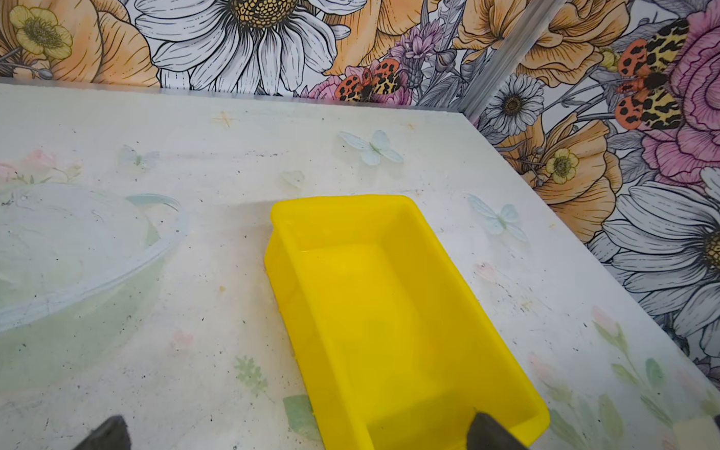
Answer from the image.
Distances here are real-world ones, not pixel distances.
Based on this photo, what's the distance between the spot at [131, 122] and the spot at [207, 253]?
Approximately 20.8 cm.
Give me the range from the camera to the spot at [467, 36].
Approximately 71.6 cm.
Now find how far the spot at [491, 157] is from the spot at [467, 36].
Approximately 22.2 cm.
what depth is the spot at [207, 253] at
Approximately 33.6 cm.
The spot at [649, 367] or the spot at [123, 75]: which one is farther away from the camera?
The spot at [649, 367].
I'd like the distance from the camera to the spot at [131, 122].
Approximately 40.0 cm.
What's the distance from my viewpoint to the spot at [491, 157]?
Approximately 75.7 cm.
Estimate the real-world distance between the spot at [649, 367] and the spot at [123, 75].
Approximately 82.8 cm.
